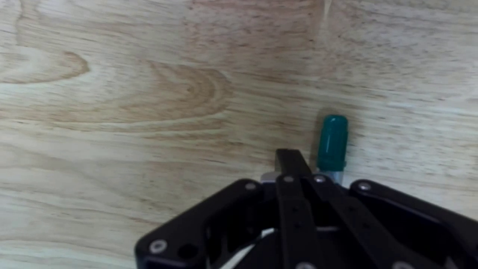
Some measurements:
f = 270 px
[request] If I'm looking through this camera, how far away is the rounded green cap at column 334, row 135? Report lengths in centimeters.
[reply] Depth: 16.8 cm.
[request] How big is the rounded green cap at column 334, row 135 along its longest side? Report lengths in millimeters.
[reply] Approximately 35 mm.
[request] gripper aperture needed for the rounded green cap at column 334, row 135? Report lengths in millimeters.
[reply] 16 mm
